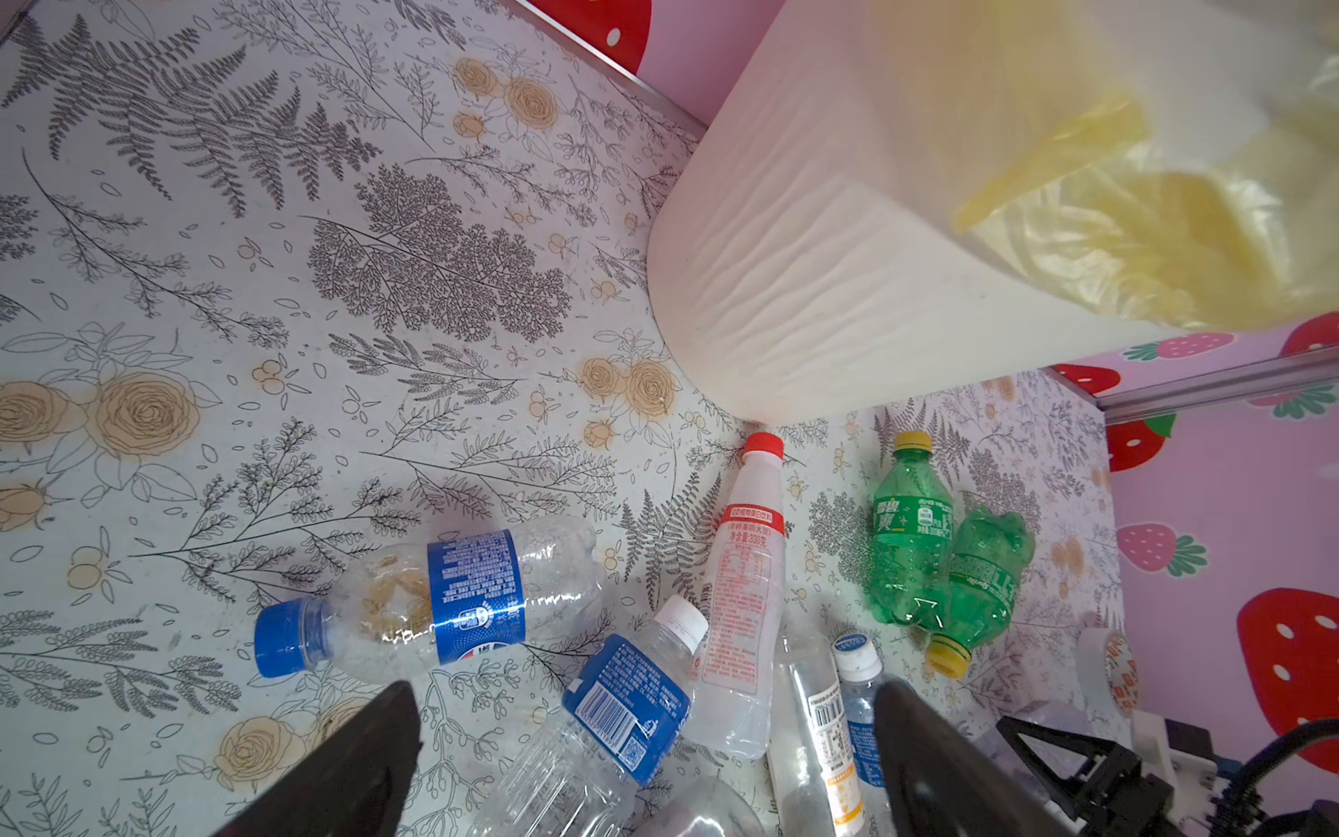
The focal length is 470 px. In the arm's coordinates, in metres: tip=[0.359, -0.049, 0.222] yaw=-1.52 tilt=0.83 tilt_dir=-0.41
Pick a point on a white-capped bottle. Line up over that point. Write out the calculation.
White-capped bottle: at (626, 699)
Going straight down, the gripper lands at: (504, 628)
Error right in the picture ≈ 0.065 m
Error up in the picture ≈ -0.037 m
Picture right, in the arm's axes = (cos(yaw), sin(yaw)) = (cos(-1.52), sin(-1.52)) = (0.051, -0.999)
Picture up, in the arm's axes = (-sin(yaw), cos(yaw)) = (0.999, 0.051)
Move = error right × picture right + error up × picture up = 0.065 × (0.051, -0.999) + (-0.037) × (0.999, 0.051) = (-0.034, -0.067) m
Target = tip + move = (0.359, -0.049) + (-0.034, -0.067) = (0.325, -0.116) m
Length of the move = √((-0.034)² + (-0.067)²) = 0.075 m
Lined up before moving (within 0.02 m)? 0.075 ≥ 0.02, so no
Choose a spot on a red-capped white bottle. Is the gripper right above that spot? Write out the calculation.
Red-capped white bottle: at (747, 579)
Going straight down, the gripper lands at: (504, 628)
Error right in the picture ≈ 0.152 m
Error up in the picture ≈ 0.018 m
Picture right, in the arm's axes = (cos(yaw), sin(yaw)) = (cos(-1.52), sin(-1.52)) = (0.051, -0.999)
Picture up, in the arm's axes = (-sin(yaw), cos(yaw)) = (0.999, 0.051)
Move = error right × picture right + error up × picture up = 0.152 × (0.051, -0.999) + 0.018 × (0.999, 0.051) = (0.026, -0.151) m
Target = tip + move = (0.359, -0.049) + (0.026, -0.151) = (0.385, -0.200) m
Length of the move = √(0.026² + (-0.151)²) = 0.153 m
Lined up (within 0.02 m)? 0.153 ≥ 0.02, so no
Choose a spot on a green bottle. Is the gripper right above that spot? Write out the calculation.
Green bottle: at (912, 529)
Going straight down, the gripper lands at: (504, 628)
Error right in the picture ≈ 0.329 m
Error up in the picture ≈ 0.054 m
Picture right, in the arm's axes = (cos(yaw), sin(yaw)) = (cos(-1.52), sin(-1.52)) = (0.051, -0.999)
Picture up, in the arm's axes = (-sin(yaw), cos(yaw)) = (0.999, 0.051)
Move = error right × picture right + error up × picture up = 0.329 × (0.051, -0.999) + 0.054 × (0.999, 0.051) = (0.071, -0.326) m
Target = tip + move = (0.359, -0.049) + (0.071, -0.326) = (0.430, -0.375) m
Length of the move = √(0.071² + (-0.326)²) = 0.334 m
Lined up (within 0.02 m)? 0.334 ≥ 0.02, so no
